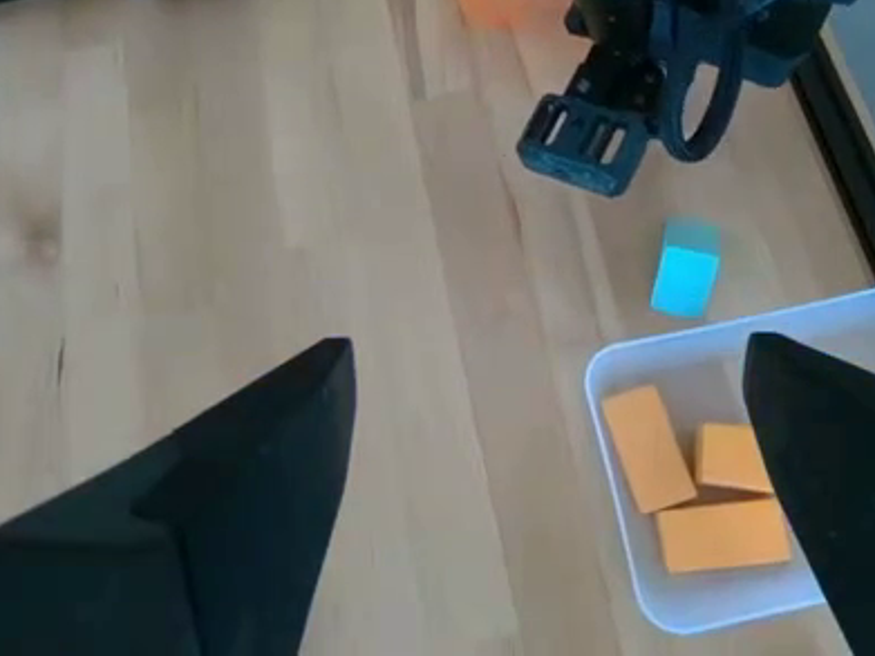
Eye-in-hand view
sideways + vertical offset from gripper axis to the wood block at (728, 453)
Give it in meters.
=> right: 0.11m and down: 0.17m
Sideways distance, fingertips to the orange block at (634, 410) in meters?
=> right: 0.07m
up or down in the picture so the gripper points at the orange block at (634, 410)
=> down
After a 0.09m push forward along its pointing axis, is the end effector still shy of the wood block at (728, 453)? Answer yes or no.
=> yes
